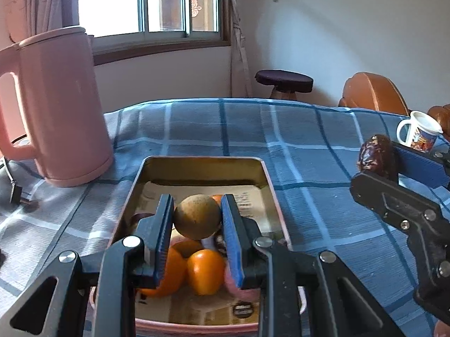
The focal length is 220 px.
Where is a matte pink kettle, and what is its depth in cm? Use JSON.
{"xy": [51, 65], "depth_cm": 22.3}
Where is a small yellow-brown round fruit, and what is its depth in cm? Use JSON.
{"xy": [197, 214], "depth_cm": 10.8}
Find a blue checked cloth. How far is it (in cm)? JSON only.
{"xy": [309, 146], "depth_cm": 36.6}
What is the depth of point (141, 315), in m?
0.134
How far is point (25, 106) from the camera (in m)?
0.230
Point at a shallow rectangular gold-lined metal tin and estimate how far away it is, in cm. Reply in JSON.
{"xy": [174, 171], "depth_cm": 28.6}
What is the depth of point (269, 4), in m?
2.075
